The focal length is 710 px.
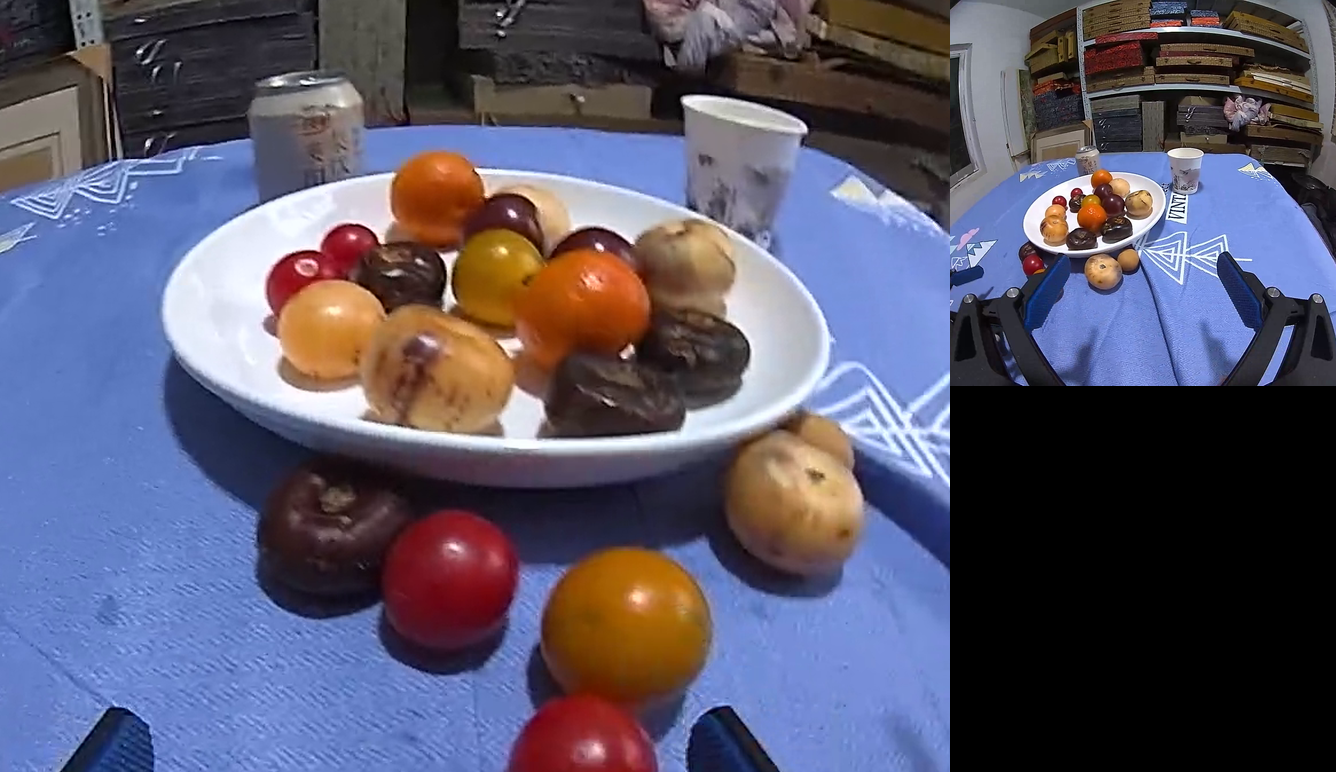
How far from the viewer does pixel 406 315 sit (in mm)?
201

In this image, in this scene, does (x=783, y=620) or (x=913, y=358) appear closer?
(x=783, y=620)

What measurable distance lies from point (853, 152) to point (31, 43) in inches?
65.70

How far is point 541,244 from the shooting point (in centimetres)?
30.2

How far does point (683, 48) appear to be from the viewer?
115.8cm

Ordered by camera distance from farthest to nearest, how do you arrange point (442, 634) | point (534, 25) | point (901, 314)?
point (534, 25) > point (901, 314) > point (442, 634)

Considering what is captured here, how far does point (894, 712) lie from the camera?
0.146 m

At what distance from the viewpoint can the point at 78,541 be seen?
0.618 feet

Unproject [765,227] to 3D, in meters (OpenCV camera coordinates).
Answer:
(0.170, -0.099, 0.387)

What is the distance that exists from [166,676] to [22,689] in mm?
43

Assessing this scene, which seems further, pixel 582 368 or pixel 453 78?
pixel 453 78

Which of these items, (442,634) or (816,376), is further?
(816,376)

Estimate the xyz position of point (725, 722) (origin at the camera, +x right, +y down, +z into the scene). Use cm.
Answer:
(4.0, 5.0, 9.6)

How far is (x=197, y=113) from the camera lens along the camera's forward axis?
48.46 inches

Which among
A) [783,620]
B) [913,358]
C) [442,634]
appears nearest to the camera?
[442,634]

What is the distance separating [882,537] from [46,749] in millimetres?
253

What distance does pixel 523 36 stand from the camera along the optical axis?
1230 millimetres

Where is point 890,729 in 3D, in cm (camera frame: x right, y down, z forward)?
(10.9, 8.1, 14.2)

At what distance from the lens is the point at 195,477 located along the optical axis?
21.4 centimetres

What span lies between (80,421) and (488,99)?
1194 mm

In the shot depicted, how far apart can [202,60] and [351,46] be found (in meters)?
0.282

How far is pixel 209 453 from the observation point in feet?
0.734

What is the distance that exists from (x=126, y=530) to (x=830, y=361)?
29.2 centimetres
